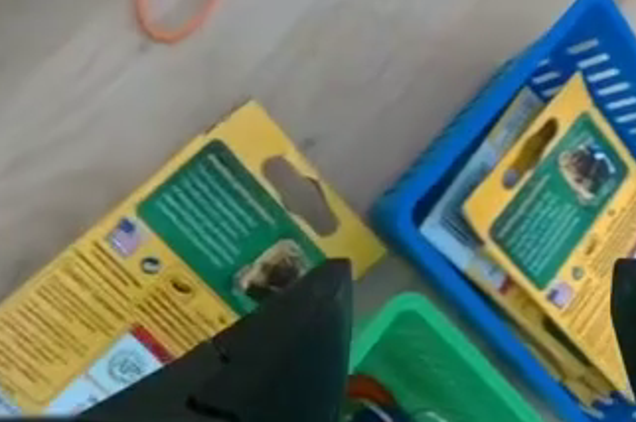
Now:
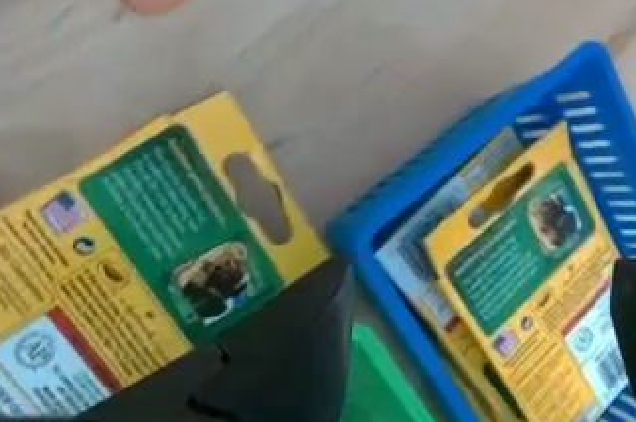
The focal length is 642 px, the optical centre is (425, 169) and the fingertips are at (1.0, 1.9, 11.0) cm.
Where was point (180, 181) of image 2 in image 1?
[226, 192]
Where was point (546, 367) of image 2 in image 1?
[604, 313]
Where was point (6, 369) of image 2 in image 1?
[103, 386]
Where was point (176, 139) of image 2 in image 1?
[216, 153]
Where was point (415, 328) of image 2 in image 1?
[471, 294]
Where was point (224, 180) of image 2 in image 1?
[266, 184]
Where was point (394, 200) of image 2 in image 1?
[427, 176]
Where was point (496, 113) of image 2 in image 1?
[511, 77]
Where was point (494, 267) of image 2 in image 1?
[536, 223]
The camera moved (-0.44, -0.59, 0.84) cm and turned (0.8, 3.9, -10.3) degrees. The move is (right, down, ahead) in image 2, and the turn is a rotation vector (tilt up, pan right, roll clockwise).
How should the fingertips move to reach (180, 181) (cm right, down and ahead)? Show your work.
In image 1: (226, 192)
Lens distortion: small
Without the rotation = (226, 192) rotated by (-0.8, -3.9, 10.3) degrees = (175, 161)
Disparity in y = 161 - 181 = -20 px
Pixels from centre = 161 - 169 = -8 px
Depth = (focal length * move down - pixels from centre * move ahead) / disparity = (642 * (-0.59) - (-8) * 0.84) / (-20) = (-378.78 - (-6.72)) / (-20) = -372.06 / (-20) = 18.6 cm
Right of the camera = (x - centre x) * depth / focal length = (180 - 425) * 18.6 / 642 = -7.1 cm
Down from the camera = (y - centre y) * depth / focal length = (181 - 169) * 18.6 / 642 = 0.3 cm
From the fingertips = (right, down, depth) - fingertips = (-7.1, 0.3, 18.6) - (1.0, 1.9, 11.0) = (-8.1, -1.6, 7.6) cm
Would closing now pinch that exact spot? no
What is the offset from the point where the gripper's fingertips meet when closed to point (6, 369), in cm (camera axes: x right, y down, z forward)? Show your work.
In image 1: (103, 386)
Lens distortion: small
Without the rotation = (103, 386) rotated by (-0.8, -3.9, 10.3) degrees = (8, 337)
Disparity in y = 337 - 369 = -32 px
Pixels from centre = 337 - 169 = 168 px
Depth = (focal length * move down - pixels from centre * move ahead) / disparity = (642 * (-0.59) - 168 * 0.84) / (-32) = (-378.78 - 141.12) / (-32) = -519.9 / (-32) = 16.2 cm
Right of the camera = (x - centre x) * depth / focal length = (6 - 425) * 16.2 / 642 = -10.6 cm
Down from the camera = (y - centre y) * depth / focal length = (369 - 169) * 16.2 / 642 = 5.0 cm
From the fingertips = (right, down, depth) - fingertips = (-10.6, 5.0, 16.2) - (1.0, 1.9, 11.0) = (-11.6, 3.1, 5.2) cm
Would closing now pinch that exact spot? no
